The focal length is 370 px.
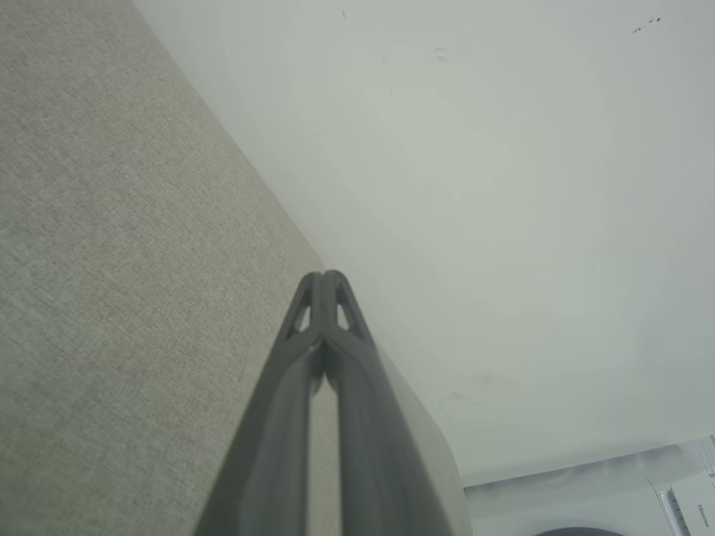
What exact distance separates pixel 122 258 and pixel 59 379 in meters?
0.069

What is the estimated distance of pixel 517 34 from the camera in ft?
1.560

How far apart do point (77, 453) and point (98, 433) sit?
0.011 metres

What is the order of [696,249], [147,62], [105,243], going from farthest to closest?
[696,249]
[147,62]
[105,243]

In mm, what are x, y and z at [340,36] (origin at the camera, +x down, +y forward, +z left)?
(-315, 483, 22)

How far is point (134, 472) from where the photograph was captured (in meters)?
0.160

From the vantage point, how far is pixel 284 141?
56.9 centimetres

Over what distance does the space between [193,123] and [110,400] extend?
0.240 m

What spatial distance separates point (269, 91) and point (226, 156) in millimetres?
246

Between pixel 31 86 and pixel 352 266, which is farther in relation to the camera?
pixel 352 266

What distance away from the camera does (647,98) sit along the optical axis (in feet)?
1.708

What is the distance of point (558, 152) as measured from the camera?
0.569m

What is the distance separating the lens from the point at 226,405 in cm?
21.9

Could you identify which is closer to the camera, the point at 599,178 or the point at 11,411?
the point at 11,411

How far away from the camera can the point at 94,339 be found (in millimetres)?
164

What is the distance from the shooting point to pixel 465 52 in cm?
49.0

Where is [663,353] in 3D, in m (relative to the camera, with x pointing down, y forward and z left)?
(0.194, 0.837, -0.691)

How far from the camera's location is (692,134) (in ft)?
1.802

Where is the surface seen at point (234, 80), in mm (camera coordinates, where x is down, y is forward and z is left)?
(-276, 519, 179)

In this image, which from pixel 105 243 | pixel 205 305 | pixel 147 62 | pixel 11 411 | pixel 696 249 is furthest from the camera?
pixel 696 249

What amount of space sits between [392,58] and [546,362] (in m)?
0.734

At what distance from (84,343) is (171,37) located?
506mm
